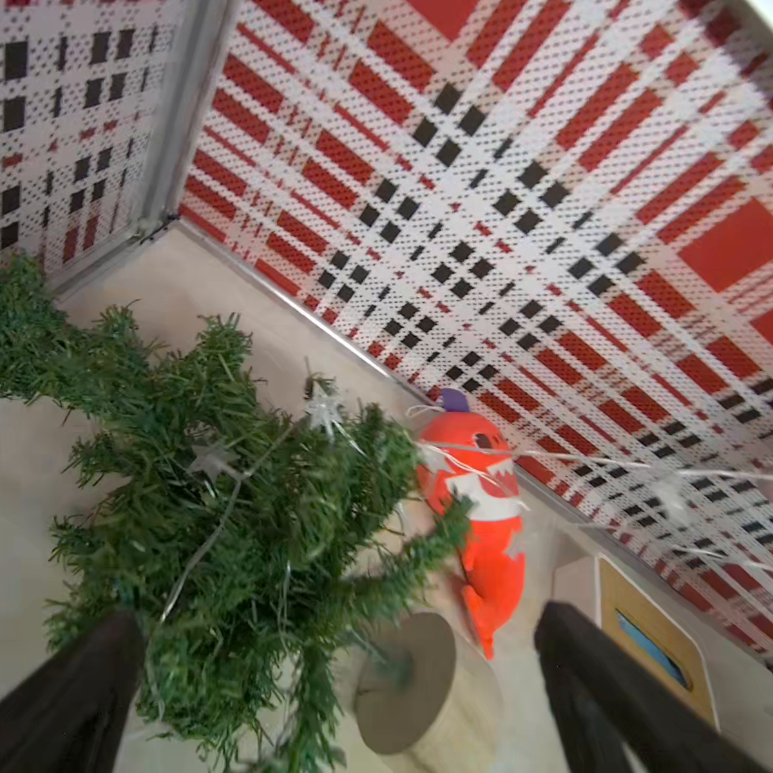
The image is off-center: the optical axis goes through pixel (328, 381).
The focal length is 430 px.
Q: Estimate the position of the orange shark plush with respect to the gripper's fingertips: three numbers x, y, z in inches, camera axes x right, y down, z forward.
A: 5.6, 1.4, 13.3
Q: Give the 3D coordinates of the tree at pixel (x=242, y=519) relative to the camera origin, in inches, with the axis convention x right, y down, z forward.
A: -1.9, 2.6, 8.6
